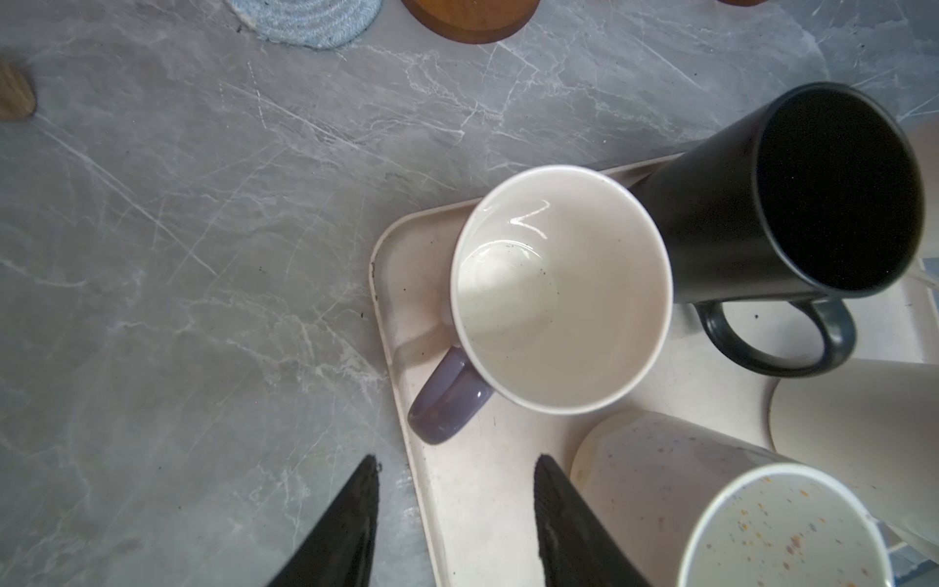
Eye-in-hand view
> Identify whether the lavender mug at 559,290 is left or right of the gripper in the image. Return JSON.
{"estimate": "right"}
